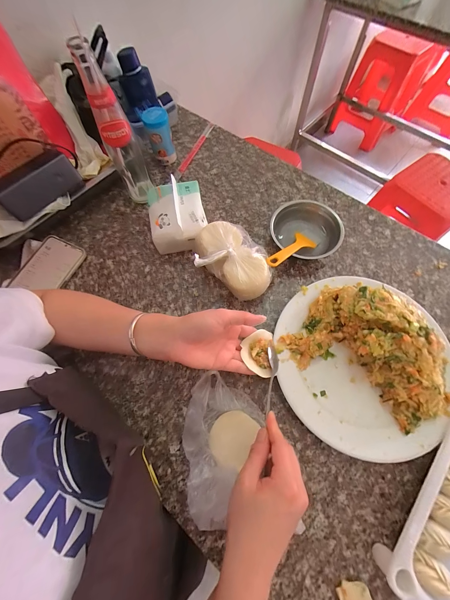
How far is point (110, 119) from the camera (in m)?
0.350
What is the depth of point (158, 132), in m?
0.453
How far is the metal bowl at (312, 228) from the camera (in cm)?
40.7
